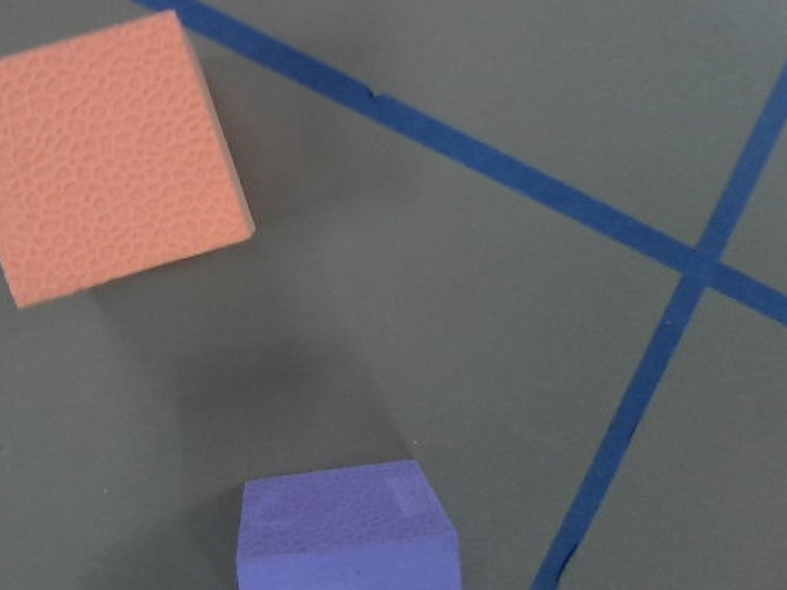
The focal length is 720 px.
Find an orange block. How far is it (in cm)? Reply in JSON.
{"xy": [99, 161], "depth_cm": 17.3}
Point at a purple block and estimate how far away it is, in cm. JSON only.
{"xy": [347, 548], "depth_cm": 18.4}
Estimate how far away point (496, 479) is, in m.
0.25
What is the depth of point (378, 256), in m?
0.24
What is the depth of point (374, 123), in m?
0.24
